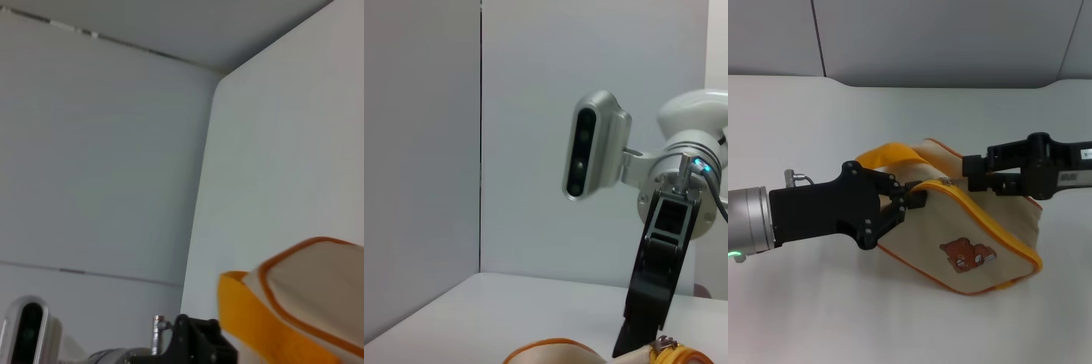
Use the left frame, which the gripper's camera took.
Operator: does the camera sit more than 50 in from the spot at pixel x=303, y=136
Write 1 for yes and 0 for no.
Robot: 0
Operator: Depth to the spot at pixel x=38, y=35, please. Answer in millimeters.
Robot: 772 mm
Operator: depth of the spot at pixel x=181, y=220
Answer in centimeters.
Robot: 85.1 cm
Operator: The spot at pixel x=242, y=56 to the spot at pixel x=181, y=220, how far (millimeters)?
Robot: 309 mm
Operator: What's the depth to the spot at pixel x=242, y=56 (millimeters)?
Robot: 780 mm
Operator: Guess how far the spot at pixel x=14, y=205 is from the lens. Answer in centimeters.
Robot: 75.7 cm
